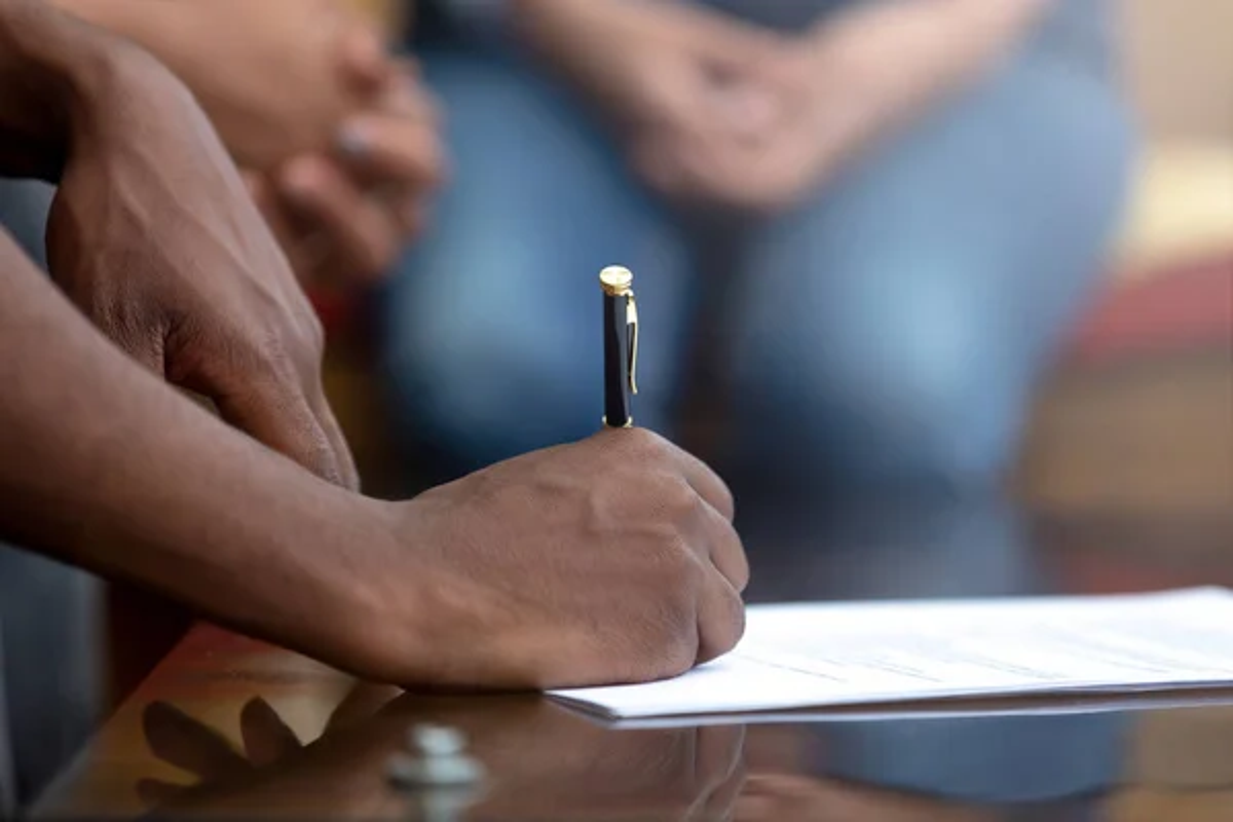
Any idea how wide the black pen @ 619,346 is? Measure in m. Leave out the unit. 0.010
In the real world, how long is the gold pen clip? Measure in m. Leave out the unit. 0.033
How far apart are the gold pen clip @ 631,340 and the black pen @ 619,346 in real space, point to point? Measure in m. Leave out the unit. 0.010
